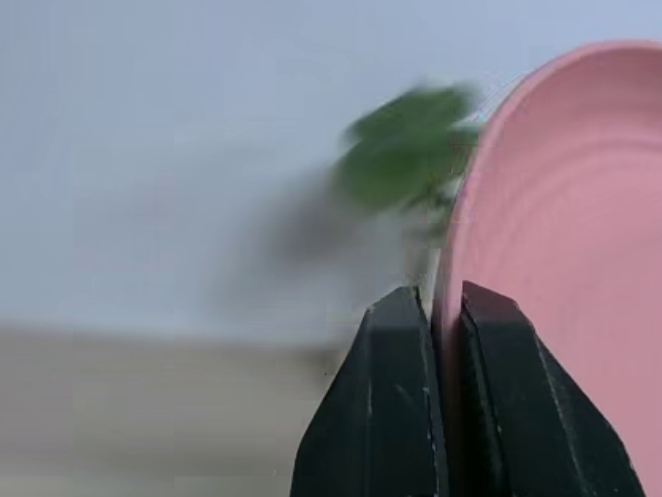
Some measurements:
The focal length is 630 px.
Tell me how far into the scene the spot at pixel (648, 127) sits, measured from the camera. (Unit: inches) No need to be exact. 6 inches
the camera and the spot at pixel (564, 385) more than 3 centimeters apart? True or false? true
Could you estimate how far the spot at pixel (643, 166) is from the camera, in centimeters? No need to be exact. 16 centimeters
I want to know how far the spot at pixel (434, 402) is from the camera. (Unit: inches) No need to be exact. 3 inches
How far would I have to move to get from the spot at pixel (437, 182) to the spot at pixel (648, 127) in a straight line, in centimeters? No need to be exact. 35 centimeters
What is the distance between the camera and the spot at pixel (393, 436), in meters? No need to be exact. 0.06 meters
